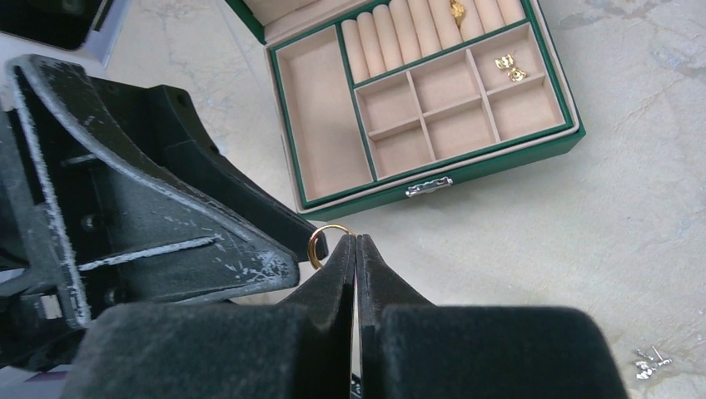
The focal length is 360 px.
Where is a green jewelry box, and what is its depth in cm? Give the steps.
Position in the image: (393, 136)
Endpoints: (278, 110), (548, 32)
Size in the image = √((548 − 278)² + (110 − 32)²) = 281 px
Real size ≈ 22.3 cm
Distance from the camera = focal length × real size / size in the image = 360 × 22.3 / 281 = 28.6 cm
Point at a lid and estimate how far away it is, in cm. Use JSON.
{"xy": [275, 18], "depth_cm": 33.5}
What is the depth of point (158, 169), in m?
0.14
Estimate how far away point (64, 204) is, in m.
0.13
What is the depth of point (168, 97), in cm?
17.7
